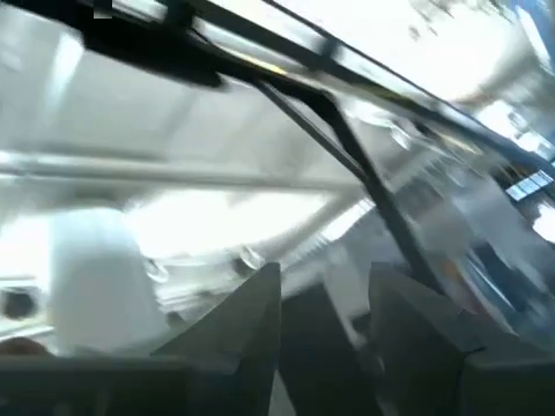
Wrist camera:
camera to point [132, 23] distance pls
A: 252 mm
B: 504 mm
B
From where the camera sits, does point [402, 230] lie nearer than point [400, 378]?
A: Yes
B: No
B
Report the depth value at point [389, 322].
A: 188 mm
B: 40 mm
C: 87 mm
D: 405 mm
C
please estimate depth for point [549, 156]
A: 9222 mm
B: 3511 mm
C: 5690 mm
B
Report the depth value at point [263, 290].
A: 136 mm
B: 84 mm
B
